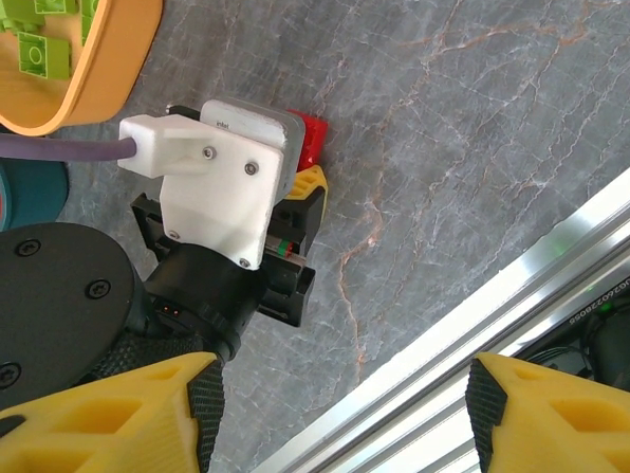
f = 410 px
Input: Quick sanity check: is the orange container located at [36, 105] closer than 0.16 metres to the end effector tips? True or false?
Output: False.
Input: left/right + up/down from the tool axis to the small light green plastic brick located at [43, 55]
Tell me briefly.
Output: 0.241 metres to the left and 0.044 metres up, roughly.
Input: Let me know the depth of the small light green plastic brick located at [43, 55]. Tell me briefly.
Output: It's roughly 0.330 metres from the lens.
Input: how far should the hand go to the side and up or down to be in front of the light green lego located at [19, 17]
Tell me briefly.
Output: Shift 0.259 metres to the left and 0.071 metres up.
